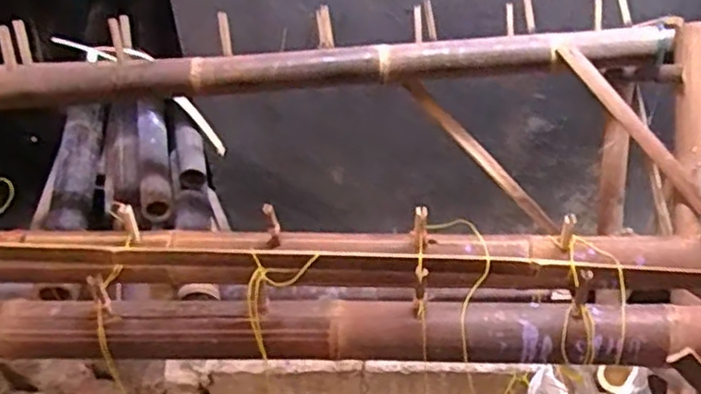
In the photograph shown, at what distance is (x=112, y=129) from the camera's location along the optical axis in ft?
6.045

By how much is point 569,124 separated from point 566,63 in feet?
1.483

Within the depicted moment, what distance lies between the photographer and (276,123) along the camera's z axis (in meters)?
1.652

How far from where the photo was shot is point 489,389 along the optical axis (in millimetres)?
1462

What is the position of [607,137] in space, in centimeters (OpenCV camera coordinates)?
(56.0, -12.4, 151.2)

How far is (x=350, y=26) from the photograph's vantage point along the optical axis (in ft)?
5.073

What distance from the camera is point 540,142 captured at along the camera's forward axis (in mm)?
1699

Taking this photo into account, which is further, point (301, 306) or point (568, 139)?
point (568, 139)

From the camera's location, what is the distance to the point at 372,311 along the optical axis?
78.7 cm

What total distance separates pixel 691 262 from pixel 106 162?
1432 mm

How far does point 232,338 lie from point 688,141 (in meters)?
0.890

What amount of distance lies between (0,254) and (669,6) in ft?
4.223

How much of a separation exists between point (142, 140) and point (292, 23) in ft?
1.451

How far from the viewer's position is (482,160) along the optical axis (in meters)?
1.513

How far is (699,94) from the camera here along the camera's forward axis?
1211mm

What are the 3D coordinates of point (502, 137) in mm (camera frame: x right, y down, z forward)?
(362, -134, 1658)

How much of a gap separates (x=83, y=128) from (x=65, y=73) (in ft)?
1.520

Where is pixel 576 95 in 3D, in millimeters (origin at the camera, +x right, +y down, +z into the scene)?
(525, -226, 1625)

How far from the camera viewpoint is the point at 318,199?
1.829 m
